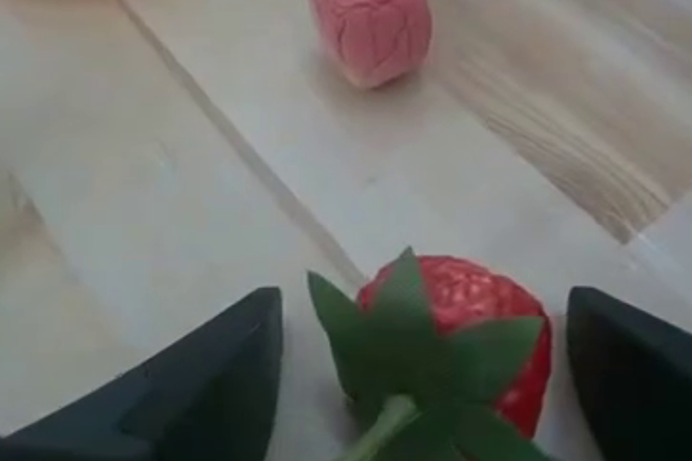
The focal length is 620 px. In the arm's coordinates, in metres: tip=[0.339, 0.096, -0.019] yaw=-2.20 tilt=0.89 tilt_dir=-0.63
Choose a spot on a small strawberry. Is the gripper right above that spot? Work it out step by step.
Small strawberry: at (439, 338)
Where the gripper would land: (429, 312)
Offset right in the image ≈ -0.001 m
Offset up in the image ≈ -0.013 m
Image right, in the arm's axes = (cos(yaw), sin(yaw)) = (cos(-2.20), sin(-2.20)) = (-0.589, -0.808)
Image up, in the arm's axes = (-sin(yaw), cos(yaw)) = (0.808, -0.589)
Move = offset right · image right + offset up · image up = -0.001 · (-0.589, -0.808) + (-0.013) · (0.808, -0.589) = (-0.010, 0.008) m
Goal = tip + move = (0.339, 0.096) + (-0.010, 0.008) = (0.329, 0.104) m
Length of the move = √((-0.010)² + 0.008²) = 0.013 m
Lined up (within 0.02 m)? 0.013 < 0.02, so yes
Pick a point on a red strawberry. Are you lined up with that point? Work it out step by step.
Red strawberry: at (477, 296)
Where the gripper would land: (429, 312)
Offset right in the image ≈ 0.004 m
Offset up in the image ≈ -0.008 m (measured parallel to the ground, though from here the point appears above the landing spot)
Image right, in the arm's axes = (cos(yaw), sin(yaw)) = (cos(-2.20), sin(-2.20)) = (-0.589, -0.808)
Image up, in the arm's axes = (-sin(yaw), cos(yaw)) = (0.808, -0.589)
Move = offset right · image right + offset up · image up = 0.004 · (-0.589, -0.808) + (-0.008) · (0.808, -0.589) = (-0.009, 0.001) m
Goal = tip + move = (0.339, 0.096) + (-0.009, 0.001) = (0.330, 0.097) m
Length of the move = √((-0.009)² + 0.001²) = 0.009 m
Lined up (within 0.02 m)? 0.009 < 0.02, so yes
